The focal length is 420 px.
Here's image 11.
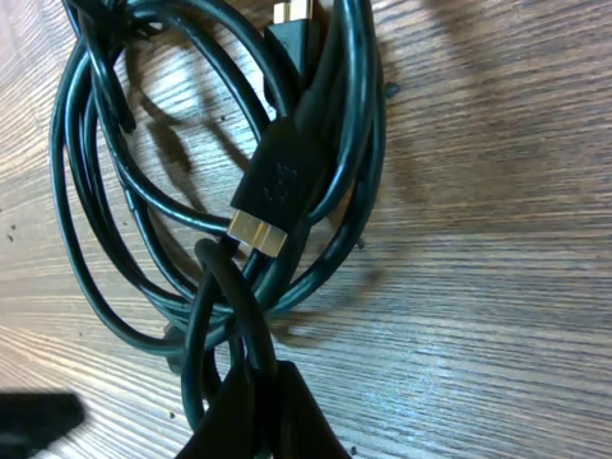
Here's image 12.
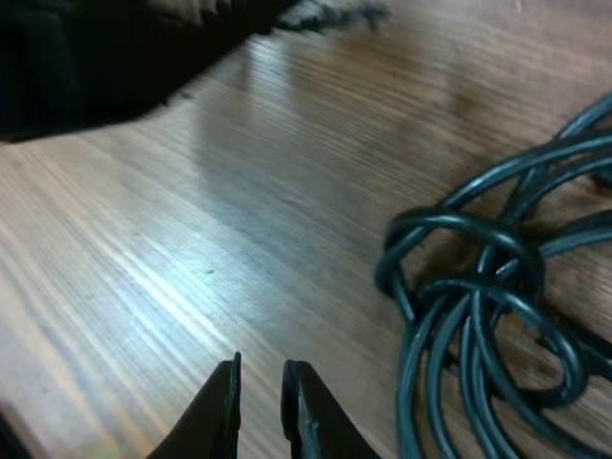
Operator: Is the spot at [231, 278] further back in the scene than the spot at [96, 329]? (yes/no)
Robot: No
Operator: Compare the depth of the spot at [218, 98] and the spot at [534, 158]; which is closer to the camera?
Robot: spot at [534, 158]
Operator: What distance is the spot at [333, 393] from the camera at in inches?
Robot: 7.6
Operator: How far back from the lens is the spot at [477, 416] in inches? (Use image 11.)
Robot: 4.9
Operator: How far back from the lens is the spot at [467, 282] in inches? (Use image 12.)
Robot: 5.4
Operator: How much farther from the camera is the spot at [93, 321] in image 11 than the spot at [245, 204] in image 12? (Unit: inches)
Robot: 1.5
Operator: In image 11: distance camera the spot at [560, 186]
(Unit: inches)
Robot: 3.9
